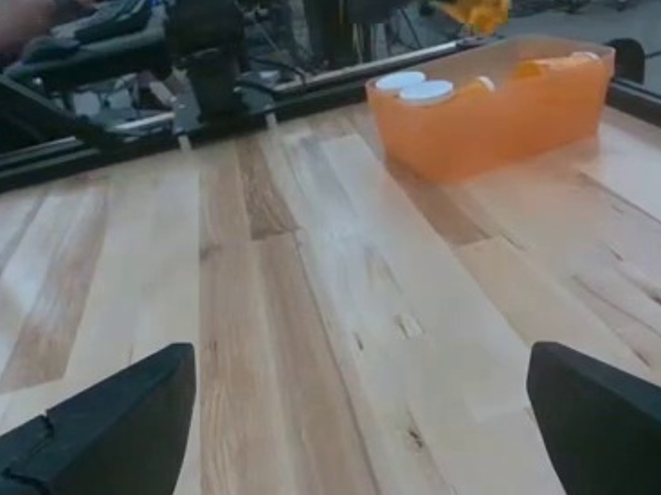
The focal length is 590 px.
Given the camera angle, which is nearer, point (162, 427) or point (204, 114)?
point (162, 427)

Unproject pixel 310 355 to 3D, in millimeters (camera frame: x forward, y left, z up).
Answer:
(332, 12, -62)

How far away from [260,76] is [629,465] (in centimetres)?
77.2

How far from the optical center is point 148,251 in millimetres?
486

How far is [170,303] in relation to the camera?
407 mm

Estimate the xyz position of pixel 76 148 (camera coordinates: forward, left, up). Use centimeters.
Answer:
(72.8, 32.4, 12.6)

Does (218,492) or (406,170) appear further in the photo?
(406,170)

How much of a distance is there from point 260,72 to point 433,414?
625 mm

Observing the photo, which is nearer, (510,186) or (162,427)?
(162,427)

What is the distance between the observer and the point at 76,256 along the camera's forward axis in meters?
0.503

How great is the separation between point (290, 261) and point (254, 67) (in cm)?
45.4

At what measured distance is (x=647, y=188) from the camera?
1.403 ft

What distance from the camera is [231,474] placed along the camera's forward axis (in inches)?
10.55

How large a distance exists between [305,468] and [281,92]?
578 millimetres

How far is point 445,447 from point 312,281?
0.167 metres

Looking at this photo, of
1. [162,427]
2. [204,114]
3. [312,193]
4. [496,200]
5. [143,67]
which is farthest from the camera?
[143,67]

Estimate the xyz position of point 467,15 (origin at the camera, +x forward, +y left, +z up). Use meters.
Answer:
(0.468, -0.108, 0.184)

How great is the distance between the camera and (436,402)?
285 mm

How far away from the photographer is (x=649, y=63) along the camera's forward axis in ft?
11.268

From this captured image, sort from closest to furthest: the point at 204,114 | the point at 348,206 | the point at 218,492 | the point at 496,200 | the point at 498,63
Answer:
the point at 218,492, the point at 496,200, the point at 348,206, the point at 498,63, the point at 204,114

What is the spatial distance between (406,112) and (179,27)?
0.991ft

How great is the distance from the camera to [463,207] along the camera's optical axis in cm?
45.1

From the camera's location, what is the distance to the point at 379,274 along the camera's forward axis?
1.284ft
